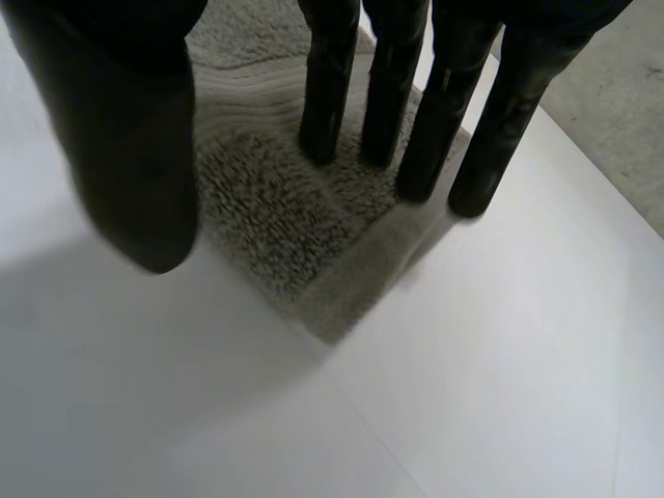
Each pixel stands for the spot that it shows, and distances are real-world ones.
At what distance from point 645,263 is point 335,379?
14.87 inches

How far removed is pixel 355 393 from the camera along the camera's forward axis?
166mm

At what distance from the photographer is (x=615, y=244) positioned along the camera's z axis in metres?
0.369

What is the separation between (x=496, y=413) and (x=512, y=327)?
1.97 inches

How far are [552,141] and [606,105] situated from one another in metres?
0.107

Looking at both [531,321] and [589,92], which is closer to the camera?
[531,321]

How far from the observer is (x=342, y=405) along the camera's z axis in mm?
162

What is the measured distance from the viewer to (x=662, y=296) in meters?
0.357

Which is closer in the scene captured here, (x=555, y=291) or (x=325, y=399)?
(x=325, y=399)

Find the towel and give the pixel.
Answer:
[271, 218]

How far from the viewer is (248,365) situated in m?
0.152

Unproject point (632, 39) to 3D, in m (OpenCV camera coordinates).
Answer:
(0.347, -0.235, 0.462)

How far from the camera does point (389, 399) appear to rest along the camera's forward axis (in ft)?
0.564

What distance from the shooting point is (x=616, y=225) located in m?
0.408

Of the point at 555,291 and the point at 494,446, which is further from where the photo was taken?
the point at 555,291

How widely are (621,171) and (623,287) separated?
275 millimetres

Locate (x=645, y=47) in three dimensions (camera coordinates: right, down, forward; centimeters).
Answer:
(35.9, -22.4, 45.8)

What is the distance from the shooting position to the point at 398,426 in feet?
0.555
